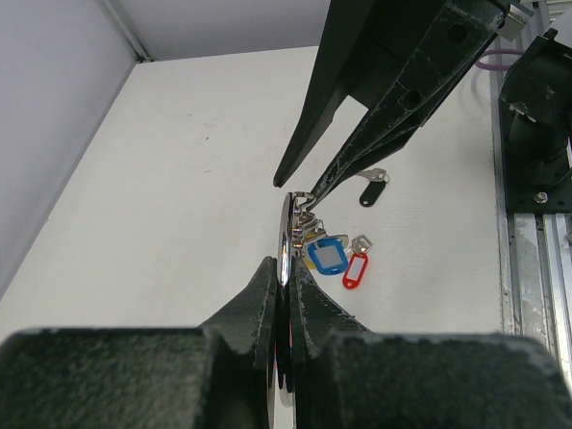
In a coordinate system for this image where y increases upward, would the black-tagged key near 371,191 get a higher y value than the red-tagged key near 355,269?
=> yes
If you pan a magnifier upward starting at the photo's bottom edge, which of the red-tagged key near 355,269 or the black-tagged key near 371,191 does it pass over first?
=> the red-tagged key
